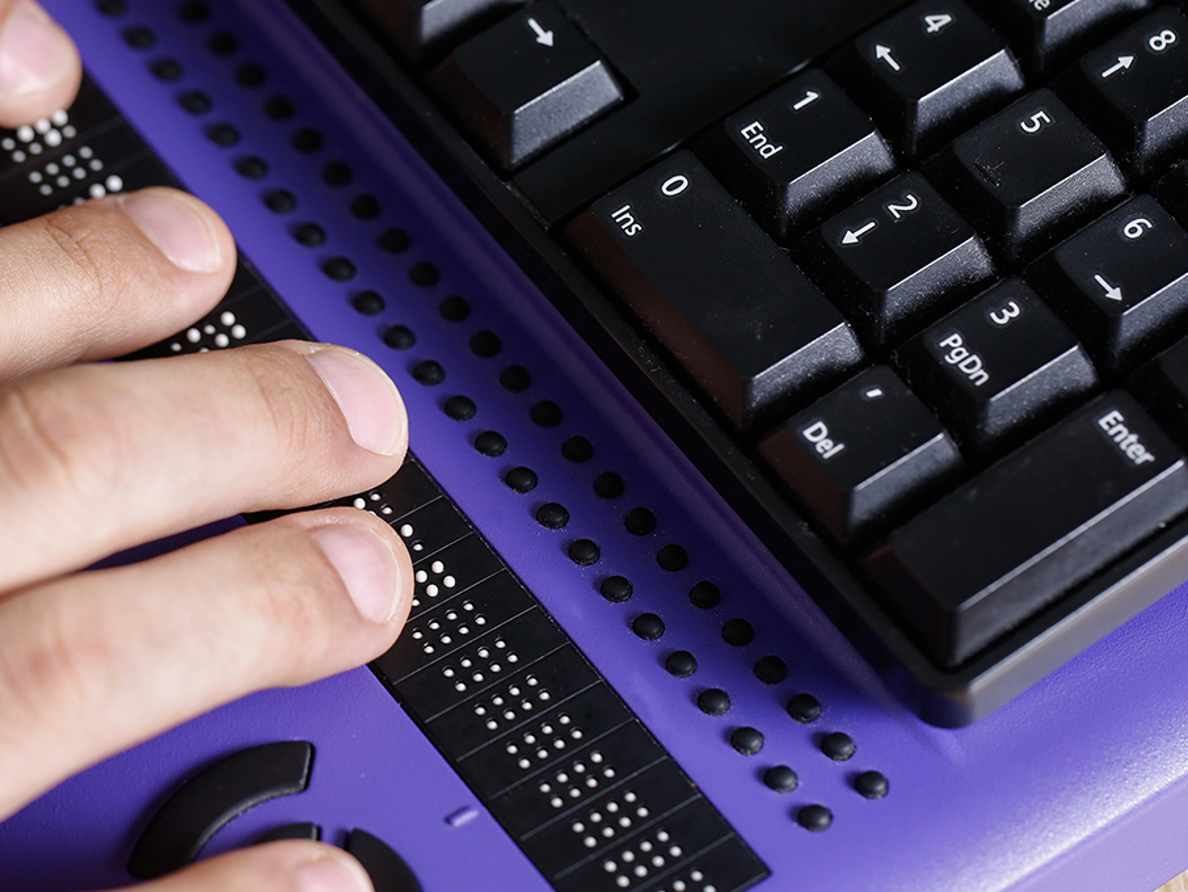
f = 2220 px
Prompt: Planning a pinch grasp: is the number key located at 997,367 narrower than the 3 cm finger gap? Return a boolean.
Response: True

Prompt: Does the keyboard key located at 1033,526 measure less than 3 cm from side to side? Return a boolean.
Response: True

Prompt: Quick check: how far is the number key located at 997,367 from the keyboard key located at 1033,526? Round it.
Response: 2 cm or so.

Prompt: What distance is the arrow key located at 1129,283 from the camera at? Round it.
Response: Around 27 cm.

